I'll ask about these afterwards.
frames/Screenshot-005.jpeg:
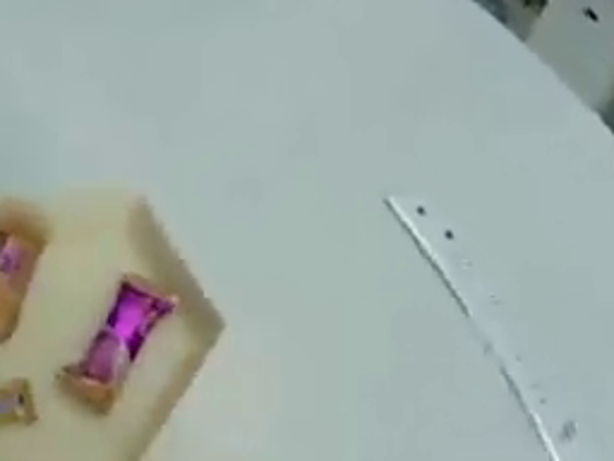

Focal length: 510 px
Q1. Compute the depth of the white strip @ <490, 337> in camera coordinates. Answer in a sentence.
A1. The depth is 0.403 m.

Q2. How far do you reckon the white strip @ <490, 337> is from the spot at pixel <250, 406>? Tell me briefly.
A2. Around 0.217 m.

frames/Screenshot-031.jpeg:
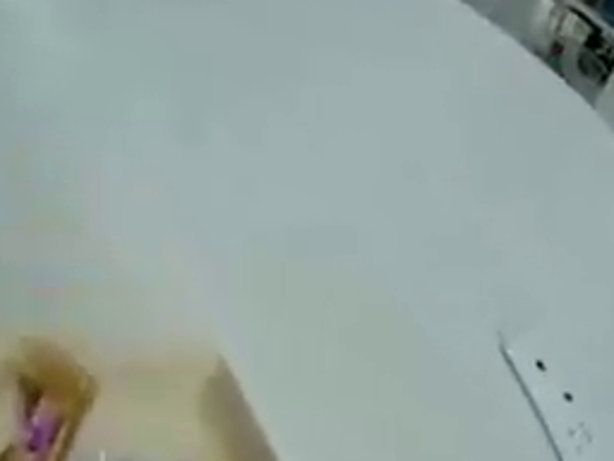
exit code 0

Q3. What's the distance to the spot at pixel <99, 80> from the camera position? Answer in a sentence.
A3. I'd say 0.453 m.

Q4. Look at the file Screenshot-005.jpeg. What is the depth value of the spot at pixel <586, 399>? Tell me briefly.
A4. Roughly 0.403 m from the viewpoint.

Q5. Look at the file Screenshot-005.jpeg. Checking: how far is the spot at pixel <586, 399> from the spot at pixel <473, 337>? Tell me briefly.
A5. About 0.139 m, straight-line.

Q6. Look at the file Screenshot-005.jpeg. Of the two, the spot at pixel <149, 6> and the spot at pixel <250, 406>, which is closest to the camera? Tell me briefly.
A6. The spot at pixel <250, 406>.

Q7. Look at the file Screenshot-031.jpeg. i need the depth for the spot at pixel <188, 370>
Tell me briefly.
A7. About 0.247 m from the camera.

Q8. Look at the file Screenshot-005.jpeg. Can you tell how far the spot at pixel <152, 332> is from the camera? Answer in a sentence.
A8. That's 0.305 m.

